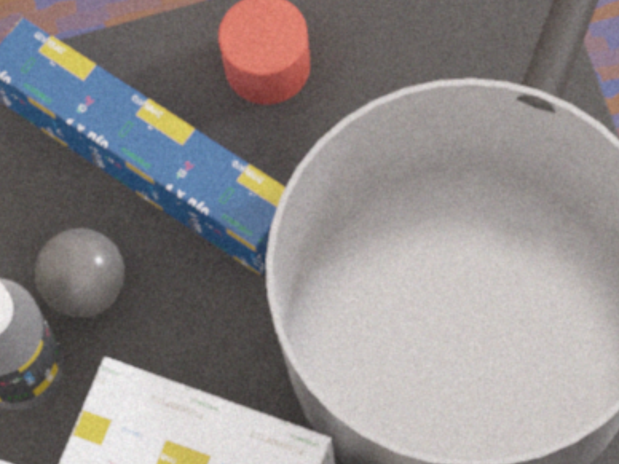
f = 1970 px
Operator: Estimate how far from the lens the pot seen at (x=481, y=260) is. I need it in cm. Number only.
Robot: 108.3
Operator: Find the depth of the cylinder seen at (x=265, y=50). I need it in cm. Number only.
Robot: 108.9
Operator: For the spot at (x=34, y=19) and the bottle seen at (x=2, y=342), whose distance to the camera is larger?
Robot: spot at (x=34, y=19)
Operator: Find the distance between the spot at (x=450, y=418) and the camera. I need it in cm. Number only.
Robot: 105.4
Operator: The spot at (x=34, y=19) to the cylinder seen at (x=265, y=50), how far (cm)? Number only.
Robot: 96.3
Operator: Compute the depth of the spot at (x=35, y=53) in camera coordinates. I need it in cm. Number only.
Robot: 108.7
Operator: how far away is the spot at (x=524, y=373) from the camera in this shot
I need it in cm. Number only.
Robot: 106.0
